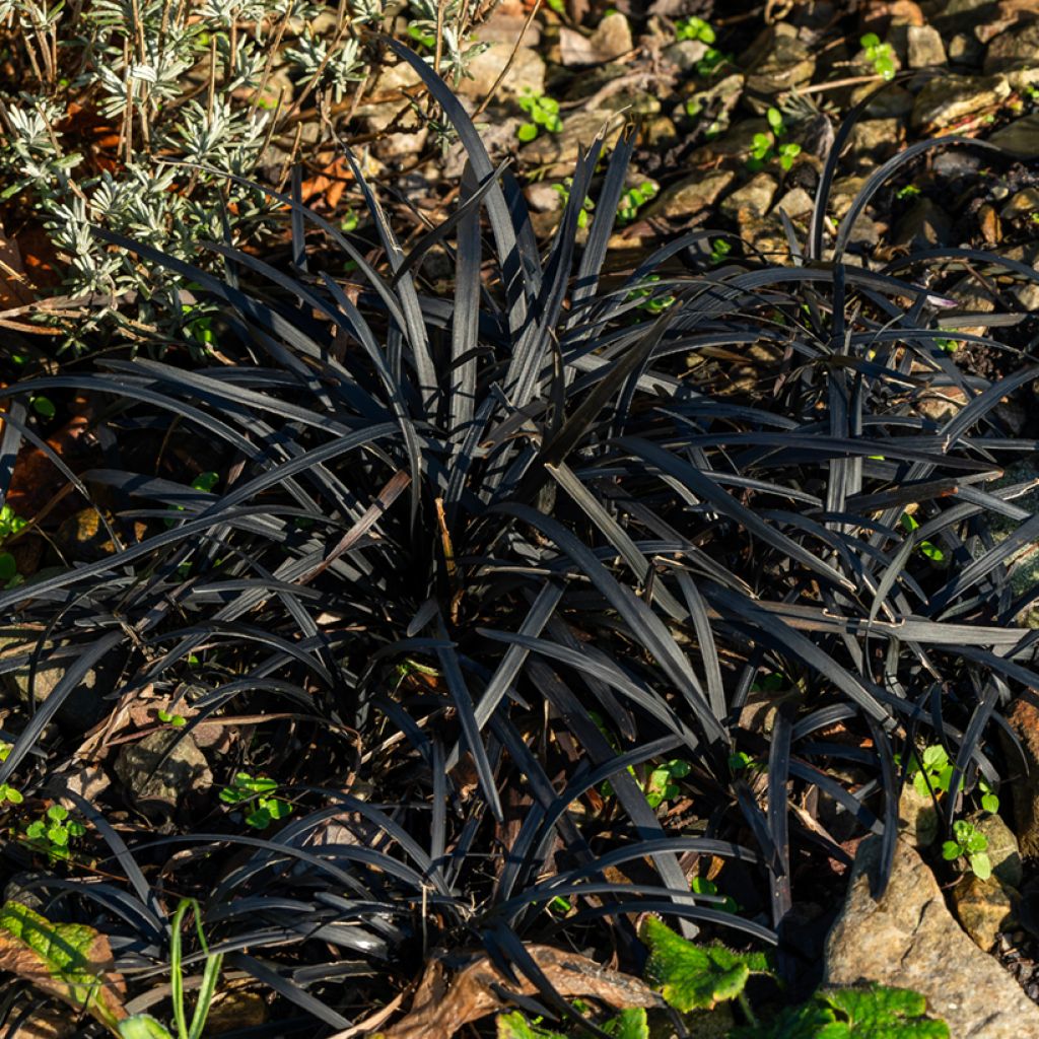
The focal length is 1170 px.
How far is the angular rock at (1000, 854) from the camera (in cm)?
228.7
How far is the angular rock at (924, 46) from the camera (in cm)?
377.0
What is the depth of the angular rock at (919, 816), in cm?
231.6
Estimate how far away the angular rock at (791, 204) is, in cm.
345.3
